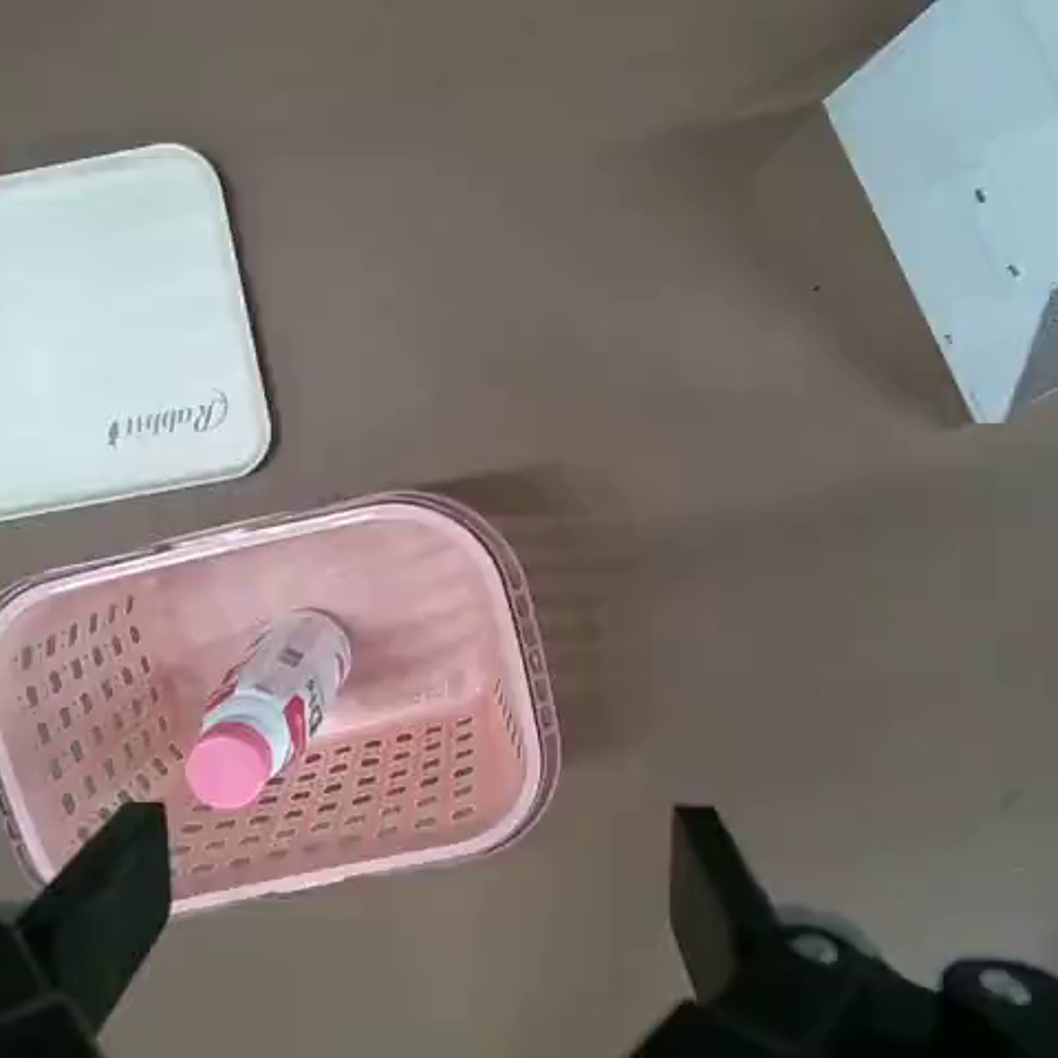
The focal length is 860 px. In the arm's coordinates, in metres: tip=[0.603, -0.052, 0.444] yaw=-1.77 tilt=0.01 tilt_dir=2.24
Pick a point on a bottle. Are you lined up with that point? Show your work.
Bottle: at (270, 706)
Where the gripper would land: (468, 569)
Offset right in the image: about -0.103 m
Offset up in the image: about -0.074 m
Image right, in the arm's axes = (cos(yaw), sin(yaw)) = (cos(-1.77), sin(-1.77)) = (-0.198, -0.980)
Image up, in the arm's axes = (-sin(yaw), cos(yaw)) = (0.980, -0.198)
Move = offset right * image right + offset up * image up = -0.103 * (-0.198, -0.980) + (-0.074) * (0.980, -0.198) = (-0.052, 0.116) m
New position = tip + move = (0.603, -0.052) + (-0.052, 0.116) = (0.551, 0.064) m
Distance to move = sqrt((-0.052)^2 + 0.116^2) = 0.127 m
Lined up (within 0.02 m)? 0.127 >= 0.02, so no
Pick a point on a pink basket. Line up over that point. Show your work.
Pink basket: at (93, 666)
Where the gripper would land: (468, 569)
Offset right in the image: about -0.238 m
Offset up in the image: about -0.078 m
Image right, in the arm's axes = (cos(yaw), sin(yaw)) = (cos(-1.77), sin(-1.77)) = (-0.198, -0.980)
Image up, in the arm's axes = (-sin(yaw), cos(yaw)) = (0.980, -0.198)
Move = offset right * image right + offset up * image up = -0.238 * (-0.198, -0.980) + (-0.078) * (0.980, -0.198) = (-0.029, 0.249) m
New position = tip + move = (0.603, -0.052) + (-0.029, 0.249) = (0.574, 0.197) m
Distance to move = sqrt((-0.029)^2 + 0.249^2) = 0.251 m
Lined up before moving (within 0.02 m)? 0.251 >= 0.02, so no
